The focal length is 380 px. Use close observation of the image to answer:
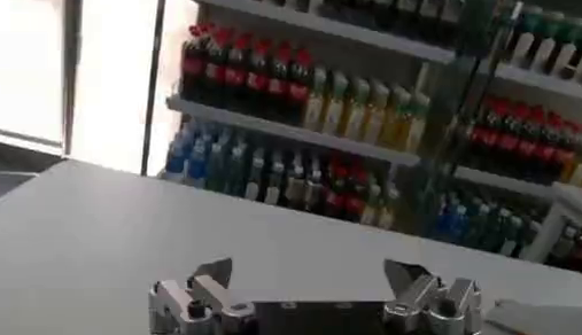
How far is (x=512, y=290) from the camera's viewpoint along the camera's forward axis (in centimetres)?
51.0

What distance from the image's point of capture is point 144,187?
52.7 cm

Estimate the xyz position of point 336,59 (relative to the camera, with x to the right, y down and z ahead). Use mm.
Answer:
(186, -441, 1552)

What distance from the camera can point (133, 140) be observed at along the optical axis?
2.040 metres

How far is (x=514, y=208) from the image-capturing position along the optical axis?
4.857ft

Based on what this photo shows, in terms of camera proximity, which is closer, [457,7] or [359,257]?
[359,257]

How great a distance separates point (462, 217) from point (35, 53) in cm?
212.8

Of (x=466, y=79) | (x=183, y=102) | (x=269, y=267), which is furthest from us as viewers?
(x=183, y=102)

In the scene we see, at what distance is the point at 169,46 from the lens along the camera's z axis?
6.090 ft

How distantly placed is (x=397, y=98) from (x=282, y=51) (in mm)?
419

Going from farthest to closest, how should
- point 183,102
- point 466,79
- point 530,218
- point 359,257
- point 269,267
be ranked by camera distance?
1. point 530,218
2. point 183,102
3. point 466,79
4. point 359,257
5. point 269,267

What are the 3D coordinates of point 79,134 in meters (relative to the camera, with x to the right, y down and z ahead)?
(-1.142, -0.177, 2.029)

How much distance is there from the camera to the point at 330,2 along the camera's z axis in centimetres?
123.5

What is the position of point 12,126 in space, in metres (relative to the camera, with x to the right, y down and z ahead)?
(-1.527, -0.223, 2.044)

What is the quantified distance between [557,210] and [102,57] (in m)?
2.030

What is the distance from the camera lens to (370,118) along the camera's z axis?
4.239 ft

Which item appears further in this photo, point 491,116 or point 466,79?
point 491,116

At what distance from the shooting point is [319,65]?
1.438 m

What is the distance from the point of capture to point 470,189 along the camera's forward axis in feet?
5.079

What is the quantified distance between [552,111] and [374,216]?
0.822 metres

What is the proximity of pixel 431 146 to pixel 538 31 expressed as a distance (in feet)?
1.650

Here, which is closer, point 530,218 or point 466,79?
point 466,79

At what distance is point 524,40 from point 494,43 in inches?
9.24
